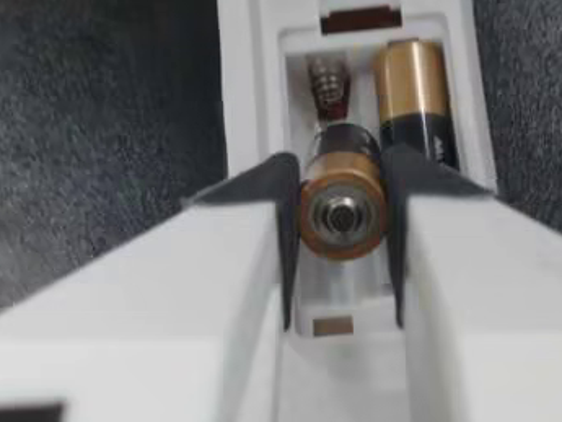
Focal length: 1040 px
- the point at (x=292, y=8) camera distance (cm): 19.9
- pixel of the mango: not in frame
